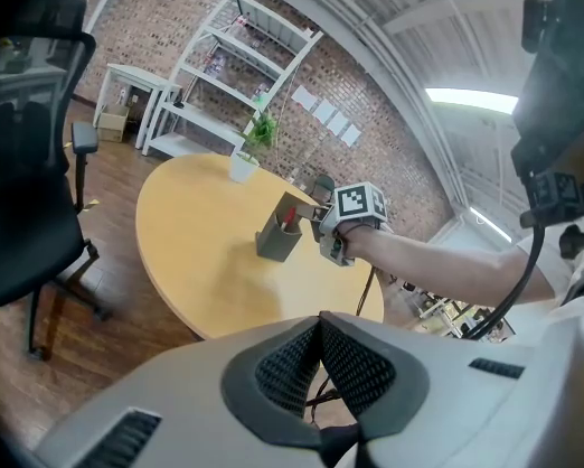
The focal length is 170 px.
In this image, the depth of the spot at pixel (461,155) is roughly 199.6 cm.
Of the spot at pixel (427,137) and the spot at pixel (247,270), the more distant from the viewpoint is the spot at pixel (427,137).
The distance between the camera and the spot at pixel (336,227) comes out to 32.0 cm.
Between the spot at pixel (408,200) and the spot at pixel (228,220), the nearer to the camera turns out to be the spot at pixel (228,220).
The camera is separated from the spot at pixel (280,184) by 94.6 cm.
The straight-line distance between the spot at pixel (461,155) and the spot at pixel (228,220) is 382.9 cm.
